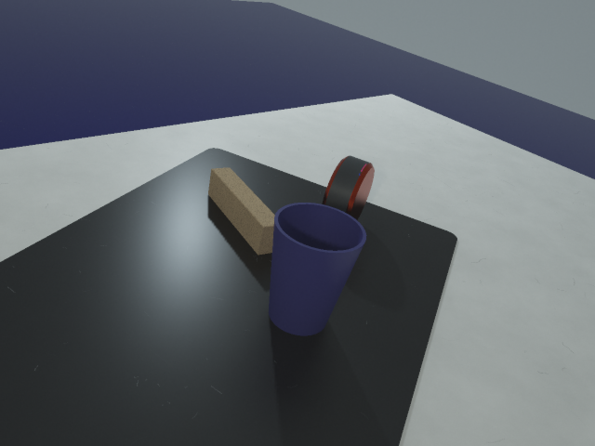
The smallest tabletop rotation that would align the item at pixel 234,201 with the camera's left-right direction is 59 deg.
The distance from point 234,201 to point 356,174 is 13.9 centimeters.
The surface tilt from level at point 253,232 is 90 deg.
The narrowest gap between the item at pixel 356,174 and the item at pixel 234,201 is 6.6 centimeters.
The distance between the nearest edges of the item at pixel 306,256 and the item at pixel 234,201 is 6.3 centimeters.
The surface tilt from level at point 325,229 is 83 deg.
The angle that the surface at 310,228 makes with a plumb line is 7 deg.
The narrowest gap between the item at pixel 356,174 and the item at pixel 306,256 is 11.5 centimeters.
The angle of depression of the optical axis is 29 deg.
